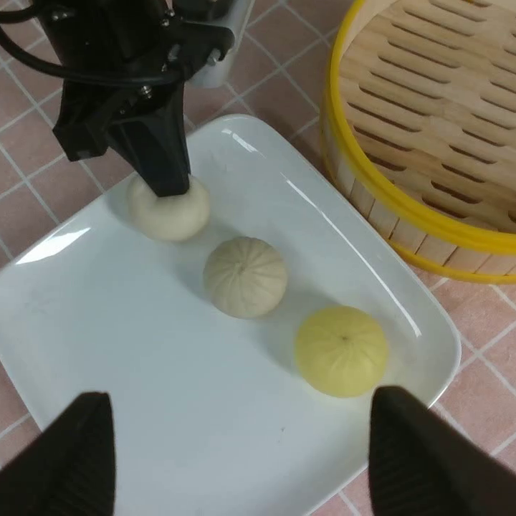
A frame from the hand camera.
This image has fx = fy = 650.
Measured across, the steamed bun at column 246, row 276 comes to 5.3 centimetres.
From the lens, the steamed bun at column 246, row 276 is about 39.4 centimetres away.
